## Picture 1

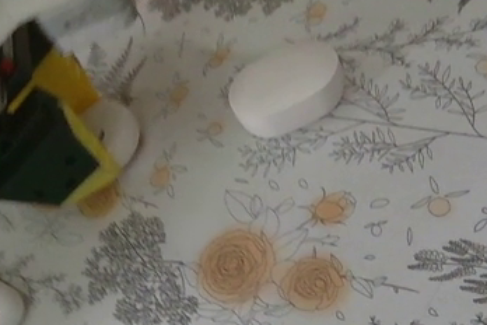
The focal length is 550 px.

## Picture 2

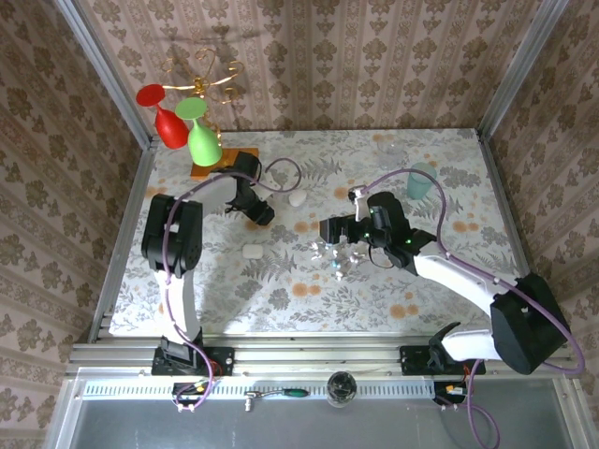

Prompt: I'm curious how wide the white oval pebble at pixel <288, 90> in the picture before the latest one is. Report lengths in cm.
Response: 5.7 cm

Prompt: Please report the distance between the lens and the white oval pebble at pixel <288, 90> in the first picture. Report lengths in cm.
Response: 27.5 cm

